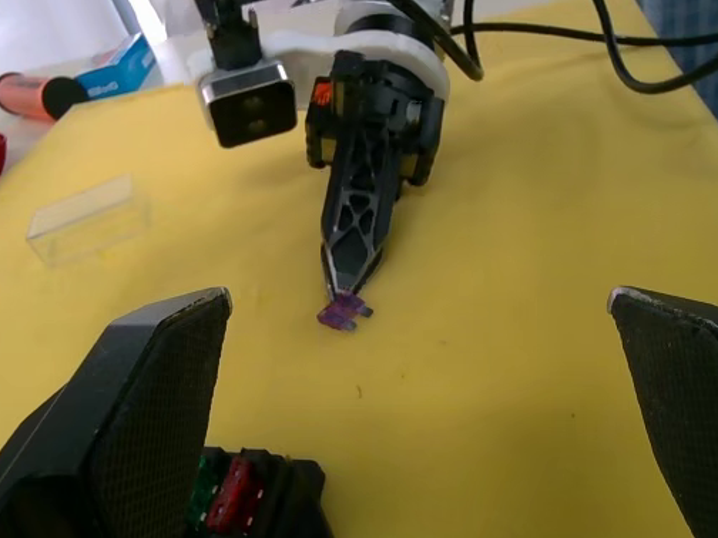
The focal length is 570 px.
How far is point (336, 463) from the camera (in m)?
0.186
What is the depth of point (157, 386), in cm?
7.1
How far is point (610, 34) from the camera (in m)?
0.343
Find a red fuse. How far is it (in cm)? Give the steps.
Pixel: (241, 493)
Opposite edges: (223, 532), (253, 467)
Size in pixels = sqrt((253 - 223)**2 + (532 - 467)**2) = 72 px
True size ~ 1.8 cm
Depth = focal length * true size / size in pixels = 570 * 1.8 / 72 = 14.2 cm
